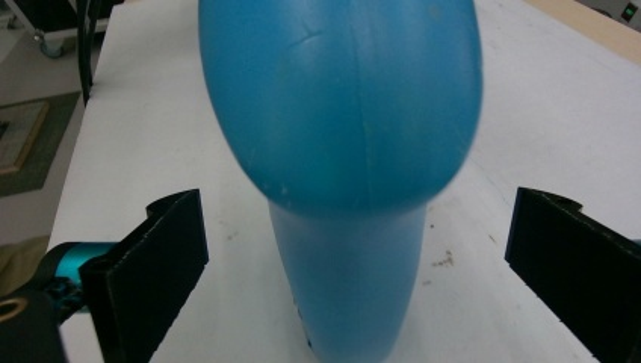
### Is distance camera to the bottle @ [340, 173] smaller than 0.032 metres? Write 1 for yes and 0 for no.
0

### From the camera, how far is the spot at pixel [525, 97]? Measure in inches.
around 11.1 inches

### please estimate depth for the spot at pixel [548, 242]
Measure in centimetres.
around 8.1 centimetres

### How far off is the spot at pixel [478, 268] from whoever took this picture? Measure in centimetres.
around 19.0 centimetres

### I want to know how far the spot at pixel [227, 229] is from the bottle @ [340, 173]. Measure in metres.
around 0.188 metres

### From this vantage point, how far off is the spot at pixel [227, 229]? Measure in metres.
around 0.220 metres

